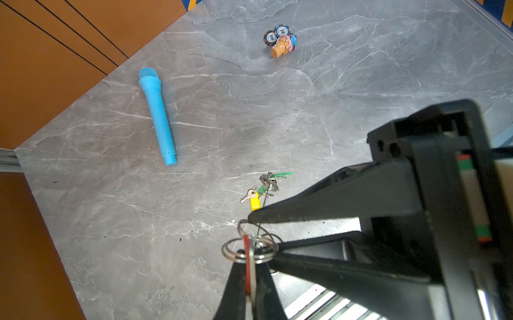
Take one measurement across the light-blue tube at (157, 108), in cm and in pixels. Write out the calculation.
Physical span ≈ 23.1 cm
Opposite edges: (145, 67), (175, 164)
Apparent span = √((175 - 145)² + (164 - 67)²) = 102 px
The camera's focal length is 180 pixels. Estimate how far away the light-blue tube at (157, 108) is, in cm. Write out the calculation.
Distance from the camera = focal length · physical span / apparent span = 180 · 23.1 / 102 = 40.8 cm
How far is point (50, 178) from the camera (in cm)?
47.1
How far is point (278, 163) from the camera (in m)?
0.415
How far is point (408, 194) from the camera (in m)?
0.070
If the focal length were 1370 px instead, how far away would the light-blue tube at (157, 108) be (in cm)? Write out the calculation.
Distance from the camera = focal length · physical span / apparent span = 1370 · 23.1 / 102 = 310.3 cm
